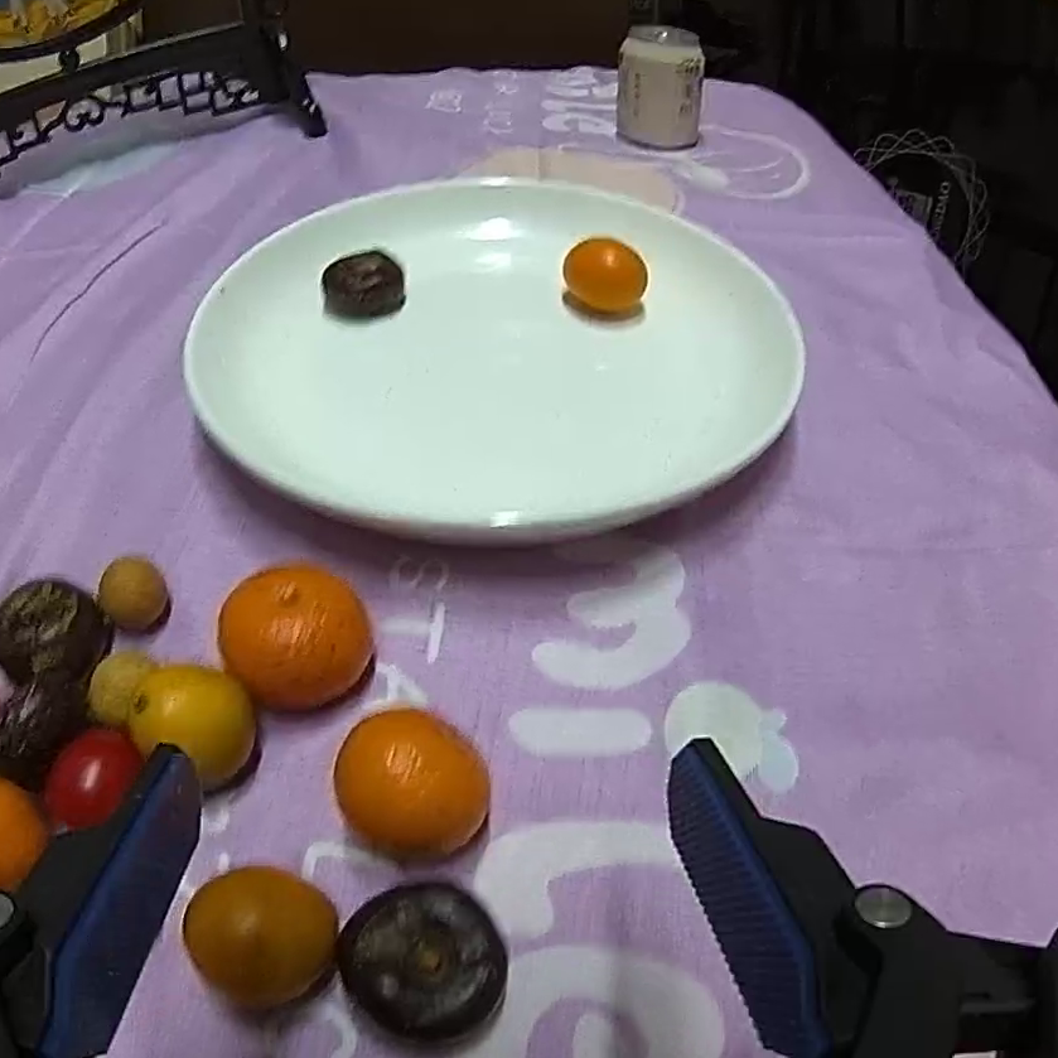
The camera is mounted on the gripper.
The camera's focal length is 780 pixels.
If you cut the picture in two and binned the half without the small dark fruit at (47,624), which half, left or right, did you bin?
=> right
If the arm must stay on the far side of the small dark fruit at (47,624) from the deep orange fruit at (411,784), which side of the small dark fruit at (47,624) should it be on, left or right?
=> left
